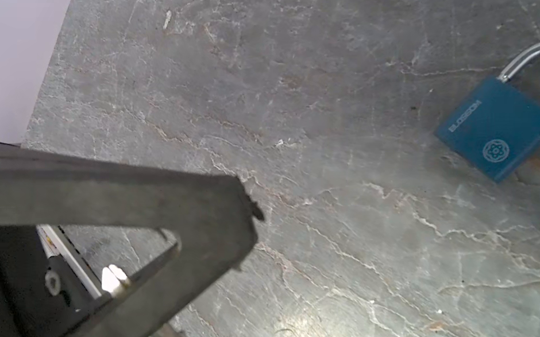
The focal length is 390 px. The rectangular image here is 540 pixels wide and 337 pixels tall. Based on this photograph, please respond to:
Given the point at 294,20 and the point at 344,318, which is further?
the point at 294,20

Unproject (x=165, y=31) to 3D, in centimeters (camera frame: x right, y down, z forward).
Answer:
(-9.5, -11.4, 34.5)

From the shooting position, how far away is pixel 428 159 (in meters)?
0.232

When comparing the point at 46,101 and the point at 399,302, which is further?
the point at 46,101

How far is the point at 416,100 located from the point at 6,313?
224mm

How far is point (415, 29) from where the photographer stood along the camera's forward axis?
0.246 m

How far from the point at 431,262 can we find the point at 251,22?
0.197 metres

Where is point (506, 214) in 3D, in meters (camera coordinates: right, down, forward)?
(0.114, 0.023, 0.212)

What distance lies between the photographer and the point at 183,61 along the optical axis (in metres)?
0.330

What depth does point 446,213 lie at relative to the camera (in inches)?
8.81

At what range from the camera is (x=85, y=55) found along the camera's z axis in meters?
0.401

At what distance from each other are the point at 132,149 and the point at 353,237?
0.213 metres

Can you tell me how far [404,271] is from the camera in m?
0.229

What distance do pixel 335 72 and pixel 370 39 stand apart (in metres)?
0.026

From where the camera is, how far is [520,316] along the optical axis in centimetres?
20.2

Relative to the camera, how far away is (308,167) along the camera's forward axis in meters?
0.264

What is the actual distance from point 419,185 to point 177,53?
8.56 inches

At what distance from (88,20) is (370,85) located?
31.5 centimetres

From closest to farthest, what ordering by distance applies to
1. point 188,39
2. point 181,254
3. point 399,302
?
1. point 181,254
2. point 399,302
3. point 188,39

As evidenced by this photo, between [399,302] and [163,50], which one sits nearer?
[399,302]

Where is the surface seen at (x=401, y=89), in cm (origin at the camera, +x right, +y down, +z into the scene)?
(7.3, -4.1, 24.4)

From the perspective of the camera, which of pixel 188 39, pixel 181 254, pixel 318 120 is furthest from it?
pixel 188 39

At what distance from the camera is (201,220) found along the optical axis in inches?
3.01
